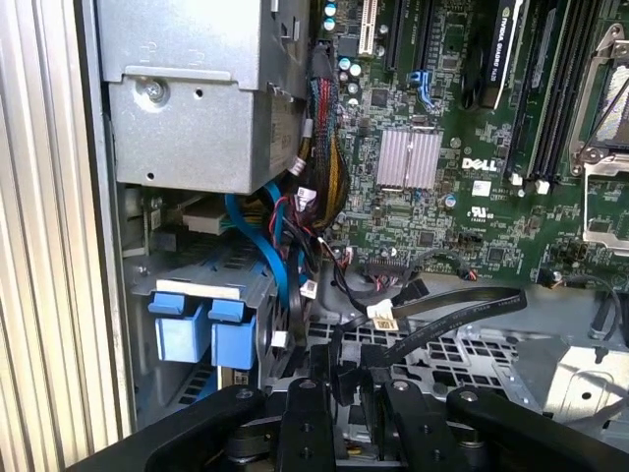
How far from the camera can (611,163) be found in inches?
10.97

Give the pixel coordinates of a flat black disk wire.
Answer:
(464, 317)

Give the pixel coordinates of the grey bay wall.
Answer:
(211, 274)

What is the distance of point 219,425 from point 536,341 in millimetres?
264

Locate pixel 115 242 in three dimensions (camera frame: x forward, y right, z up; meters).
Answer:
(0.183, -0.094, -0.001)

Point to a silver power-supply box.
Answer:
(188, 98)

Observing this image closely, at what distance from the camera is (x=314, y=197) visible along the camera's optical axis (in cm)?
27.8

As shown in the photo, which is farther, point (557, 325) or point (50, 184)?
point (557, 325)

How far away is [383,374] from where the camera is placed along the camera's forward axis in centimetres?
12.5

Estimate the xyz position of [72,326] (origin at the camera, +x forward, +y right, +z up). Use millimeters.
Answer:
(402, -254, -91)

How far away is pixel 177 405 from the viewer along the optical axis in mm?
274

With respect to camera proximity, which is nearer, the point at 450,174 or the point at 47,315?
the point at 450,174

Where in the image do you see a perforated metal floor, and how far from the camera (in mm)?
[472, 357], 321 mm

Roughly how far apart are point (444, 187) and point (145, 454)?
0.27 meters

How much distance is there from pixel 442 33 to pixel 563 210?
16.3 cm

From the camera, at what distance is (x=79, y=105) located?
0.522 ft

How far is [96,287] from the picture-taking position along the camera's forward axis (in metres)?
0.19

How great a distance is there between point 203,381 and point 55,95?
22.2cm

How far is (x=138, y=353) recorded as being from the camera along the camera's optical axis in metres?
0.22

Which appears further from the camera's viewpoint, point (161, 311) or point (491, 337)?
point (491, 337)

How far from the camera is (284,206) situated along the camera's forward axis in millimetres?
240

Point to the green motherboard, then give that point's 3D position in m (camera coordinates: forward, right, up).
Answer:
(442, 147), at (0.294, 0.097, 0.070)
